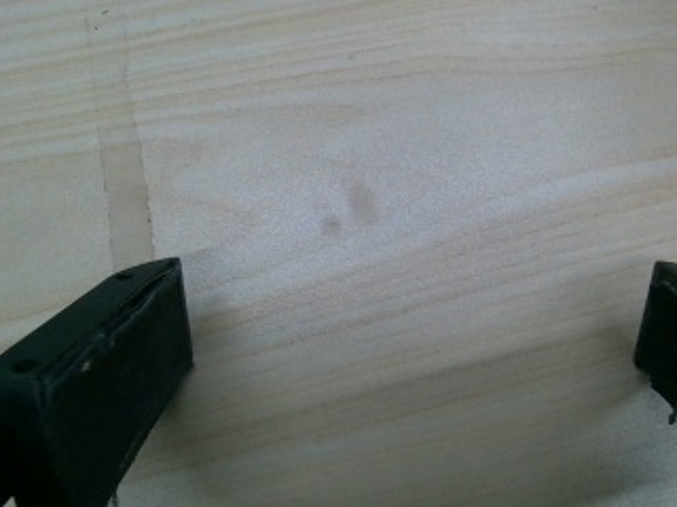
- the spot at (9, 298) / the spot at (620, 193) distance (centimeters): 14.0
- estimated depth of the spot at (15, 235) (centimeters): 11.0
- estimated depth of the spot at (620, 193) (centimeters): 10.2
